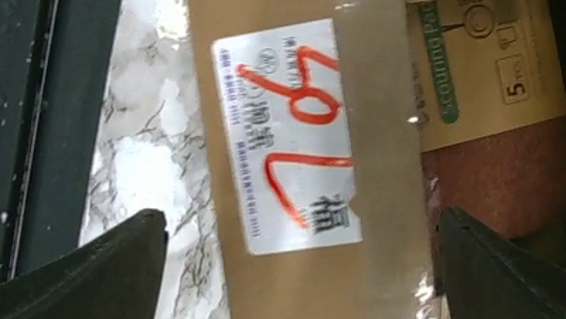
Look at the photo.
I need the approach-axis distance from the fingertips to the printed label seen at [278, 75]. Reply in plain English.
=> Close to 0.057 meters.
Is the printed label seen at [278, 75] on the gripper's line, within 0.02 meters?
=> yes
